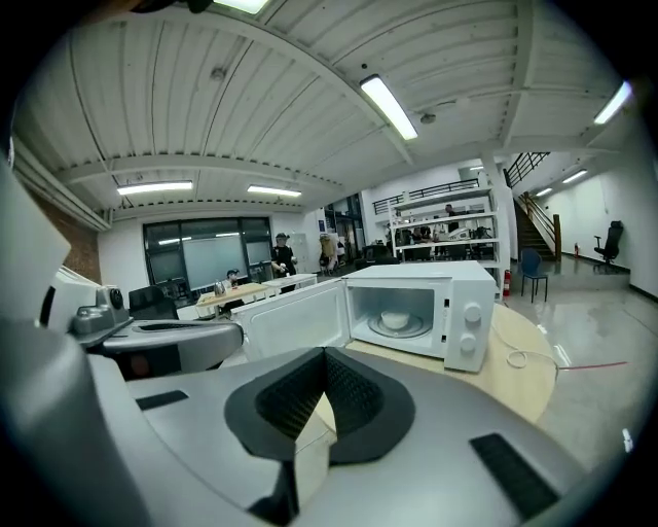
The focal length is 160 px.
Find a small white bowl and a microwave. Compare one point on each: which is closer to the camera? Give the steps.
Small white bowl: pixel (394, 321), depth ~ 49.6 cm
Microwave: pixel (444, 301), depth ~ 32.8 cm
Depths: 32.8 < 49.6
Answer: microwave
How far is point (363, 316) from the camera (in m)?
0.630
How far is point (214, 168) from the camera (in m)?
1.848
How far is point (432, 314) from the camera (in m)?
0.537
